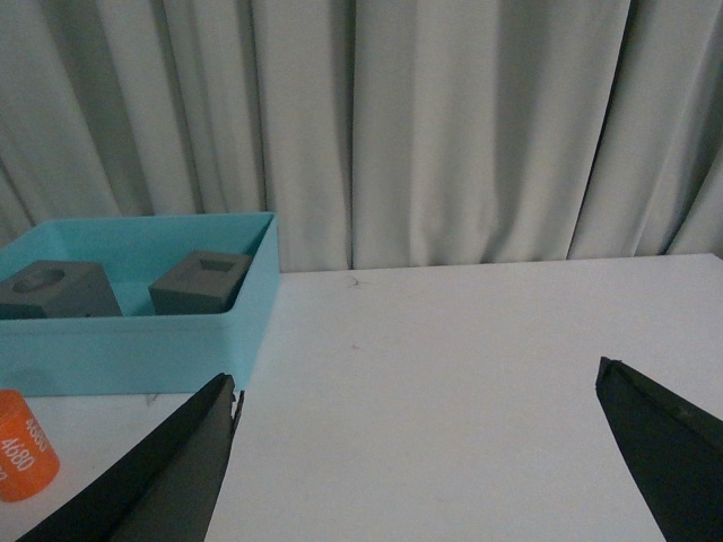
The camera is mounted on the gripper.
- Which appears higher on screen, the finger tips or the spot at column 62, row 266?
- The spot at column 62, row 266 is higher in the photo.
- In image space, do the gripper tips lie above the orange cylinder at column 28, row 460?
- Yes.
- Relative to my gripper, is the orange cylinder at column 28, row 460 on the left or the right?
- To reach the orange cylinder at column 28, row 460, the hand has to go left.
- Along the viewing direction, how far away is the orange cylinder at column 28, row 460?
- Measured from the camera, the orange cylinder at column 28, row 460 is 350 mm away.
